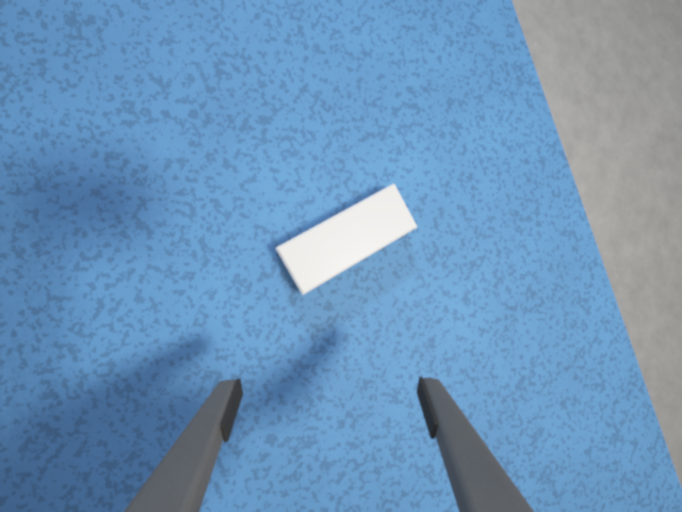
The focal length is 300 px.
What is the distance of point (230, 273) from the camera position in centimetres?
17.8

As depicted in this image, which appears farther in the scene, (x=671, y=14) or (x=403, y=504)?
(x=671, y=14)

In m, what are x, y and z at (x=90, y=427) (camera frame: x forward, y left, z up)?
(0.160, 0.135, -0.092)

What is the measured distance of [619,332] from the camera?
0.776 ft

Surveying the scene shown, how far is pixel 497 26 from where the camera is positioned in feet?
0.733

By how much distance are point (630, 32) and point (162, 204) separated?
162.7cm

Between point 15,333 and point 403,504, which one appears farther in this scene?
point 403,504

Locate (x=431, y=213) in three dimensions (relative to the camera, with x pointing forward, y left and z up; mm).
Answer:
(206, -63, 29)

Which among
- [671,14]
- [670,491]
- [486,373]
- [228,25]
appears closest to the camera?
[228,25]

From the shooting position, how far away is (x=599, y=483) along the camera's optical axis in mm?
227

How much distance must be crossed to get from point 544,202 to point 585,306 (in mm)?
88

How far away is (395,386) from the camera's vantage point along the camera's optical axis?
196 millimetres

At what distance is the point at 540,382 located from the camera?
0.220m

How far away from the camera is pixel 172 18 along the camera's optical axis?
176 millimetres

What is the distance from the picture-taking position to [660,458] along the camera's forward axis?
0.240 metres

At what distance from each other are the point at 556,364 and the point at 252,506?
9.04 inches

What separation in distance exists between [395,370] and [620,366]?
7.48 inches
